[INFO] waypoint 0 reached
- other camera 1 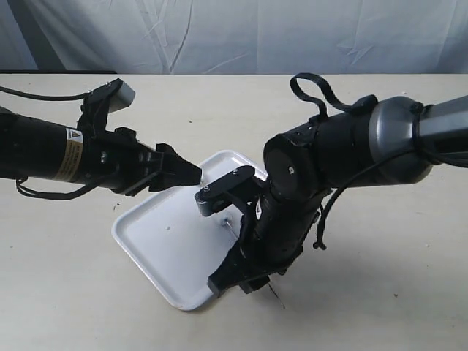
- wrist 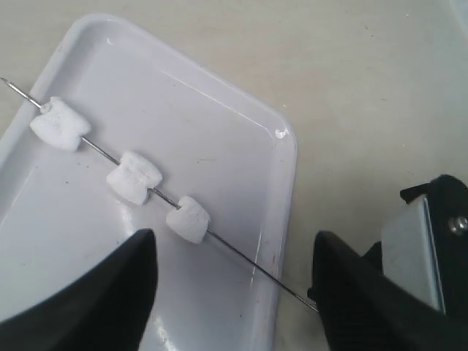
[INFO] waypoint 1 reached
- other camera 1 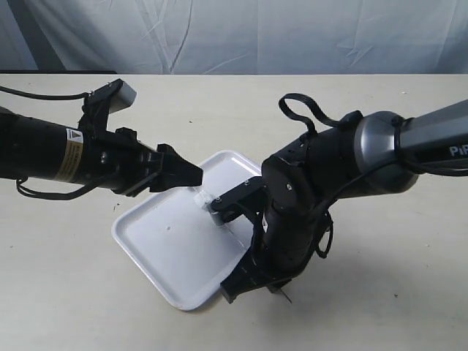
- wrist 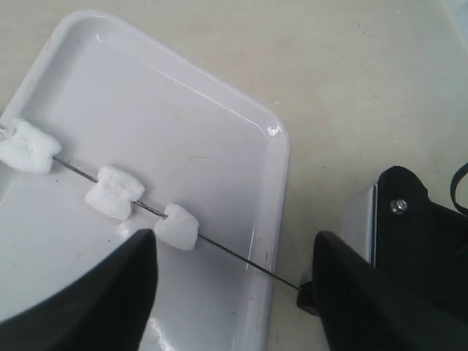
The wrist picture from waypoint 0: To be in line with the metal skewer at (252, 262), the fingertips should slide 12 millimetres right.
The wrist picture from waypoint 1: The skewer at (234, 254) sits 138 millimetres from the gripper's fingertips.
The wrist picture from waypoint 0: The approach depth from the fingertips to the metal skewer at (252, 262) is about 113 millimetres.
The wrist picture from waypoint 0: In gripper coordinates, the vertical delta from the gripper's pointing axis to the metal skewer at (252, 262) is 86 millimetres down.
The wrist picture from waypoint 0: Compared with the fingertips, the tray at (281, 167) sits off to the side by 39 millimetres right.
